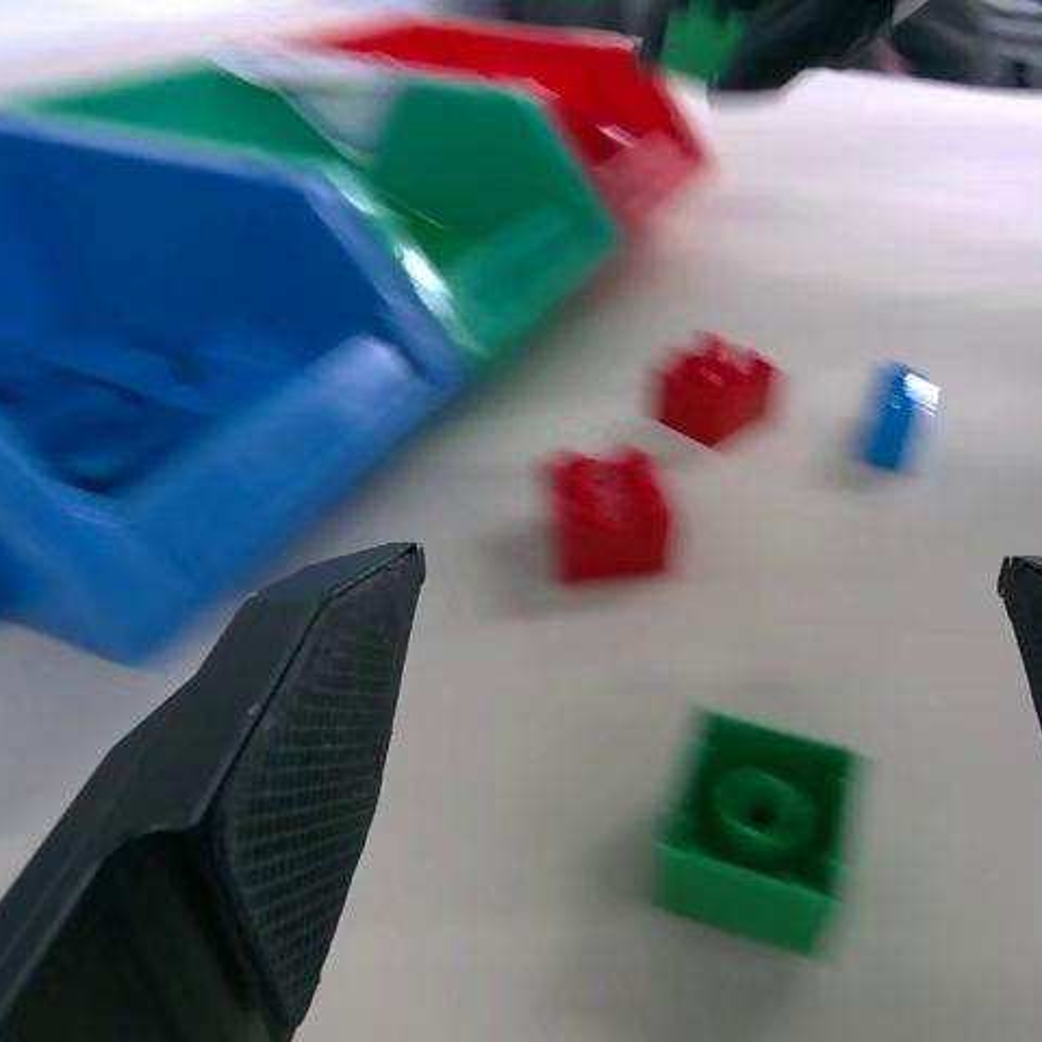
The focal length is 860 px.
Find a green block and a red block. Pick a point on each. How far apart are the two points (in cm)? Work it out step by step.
Green block: at (750, 852), depth ~ 14.6 cm
Red block: at (611, 509), depth ~ 21.8 cm
Difference in the image plane ~ 6.6 cm
Depth difference = 21.8 - 14.6 = 7.2 cm
Distance = sqrt(difference in the image plane**2 + depth difference**2) = sqrt(6.6**2 + 7.2**2) = 9.8 cm
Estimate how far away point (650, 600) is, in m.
0.217
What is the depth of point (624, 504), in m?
0.220
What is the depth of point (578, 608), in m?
0.214
